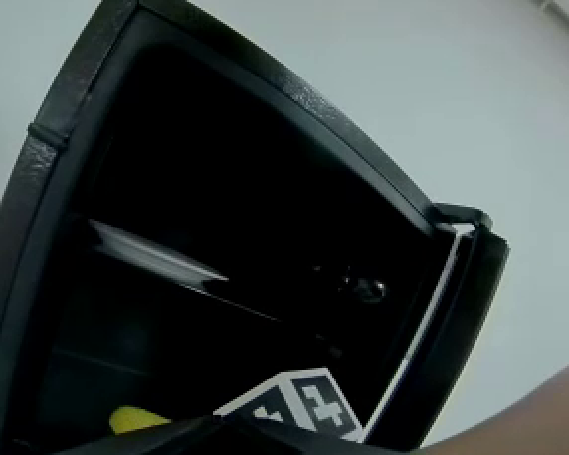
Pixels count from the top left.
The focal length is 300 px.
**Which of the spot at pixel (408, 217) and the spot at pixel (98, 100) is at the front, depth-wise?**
the spot at pixel (98, 100)

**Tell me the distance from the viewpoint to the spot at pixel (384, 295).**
Somewhere near 32.8 centimetres.

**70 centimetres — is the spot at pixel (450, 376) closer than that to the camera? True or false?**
true

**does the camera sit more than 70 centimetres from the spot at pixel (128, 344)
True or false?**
false

